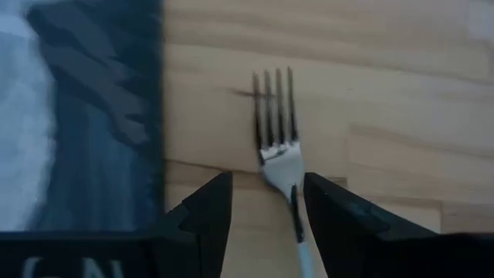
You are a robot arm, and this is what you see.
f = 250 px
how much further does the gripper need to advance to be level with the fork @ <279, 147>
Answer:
Approximately 1.3 cm.
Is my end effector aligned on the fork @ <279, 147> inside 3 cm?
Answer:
Yes.
